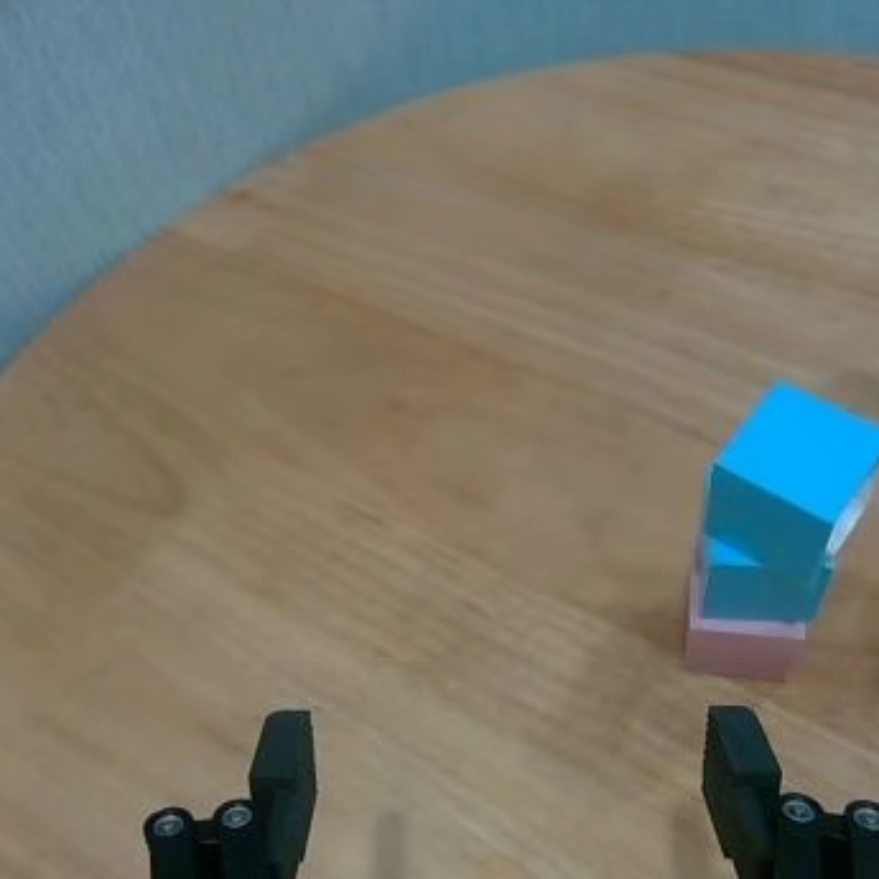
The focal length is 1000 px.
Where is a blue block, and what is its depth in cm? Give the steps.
Location: (791, 485)
Opposite edges: (752, 555), (831, 404)
Span in the image = sqrt((831 - 752)**2 + (555 - 404)**2) = 170 px
Actual span ~ 4.0 cm
Depth = focal length * actual span / span in the image = 1000 * 4.0 / 170 = 23.5 cm
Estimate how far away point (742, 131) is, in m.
0.425
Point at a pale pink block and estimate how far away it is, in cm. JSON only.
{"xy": [722, 645], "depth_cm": 27.7}
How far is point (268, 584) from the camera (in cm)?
32.8
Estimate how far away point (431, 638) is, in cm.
31.0
